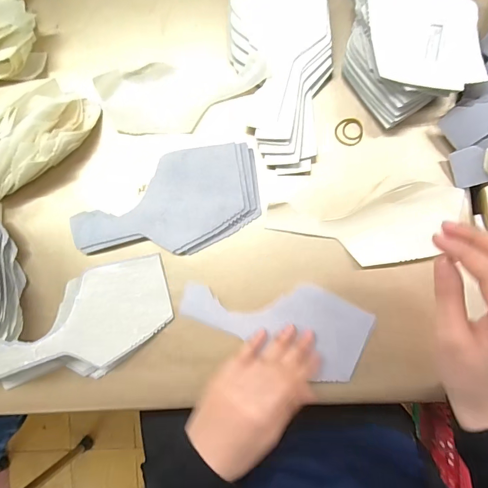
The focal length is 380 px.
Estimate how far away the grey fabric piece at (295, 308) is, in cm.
37.3
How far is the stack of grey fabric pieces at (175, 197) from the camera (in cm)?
38.3
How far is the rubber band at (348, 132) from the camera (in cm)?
37.6
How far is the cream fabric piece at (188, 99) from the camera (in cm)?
38.9
